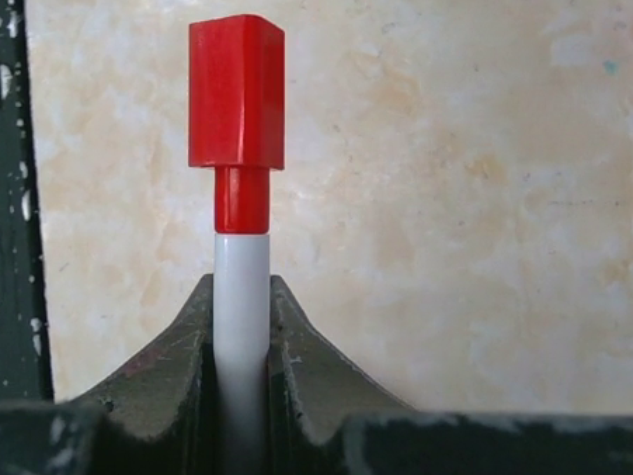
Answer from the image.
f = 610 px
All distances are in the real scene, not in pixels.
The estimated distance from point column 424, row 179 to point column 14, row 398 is twenty-two centimetres.
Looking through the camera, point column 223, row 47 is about nine centimetres away.
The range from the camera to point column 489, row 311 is twenty-five centimetres.
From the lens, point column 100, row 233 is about twenty-eight centimetres away.
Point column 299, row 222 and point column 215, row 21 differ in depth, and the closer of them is point column 215, row 21.
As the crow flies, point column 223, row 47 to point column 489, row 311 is eighteen centimetres.
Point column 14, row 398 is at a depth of twenty-nine centimetres.
